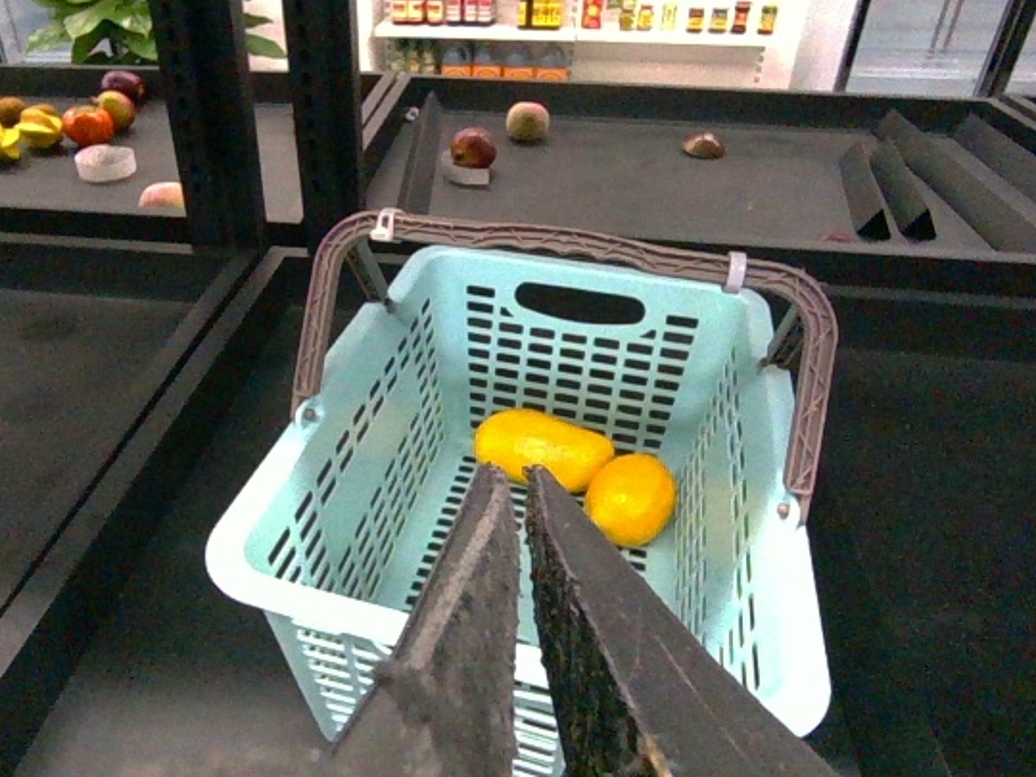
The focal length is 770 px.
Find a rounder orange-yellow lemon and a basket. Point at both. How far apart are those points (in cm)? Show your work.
Rounder orange-yellow lemon: pixel (632, 499), depth ≈ 59.2 cm
Basket: pixel (238, 549), depth ≈ 37.8 cm
Difference across the image ≈ 25.1 cm
Depth difference = 59.2 − 37.8 = 21.4 cm
Straight-line distance = √(difference across the image² + depth difference²) = √(25.1² + 21.4²) = 33.0 cm
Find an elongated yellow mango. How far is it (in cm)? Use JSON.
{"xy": [541, 444], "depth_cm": 64.0}
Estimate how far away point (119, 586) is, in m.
0.577
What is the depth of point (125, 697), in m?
0.509
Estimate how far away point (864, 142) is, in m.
1.452
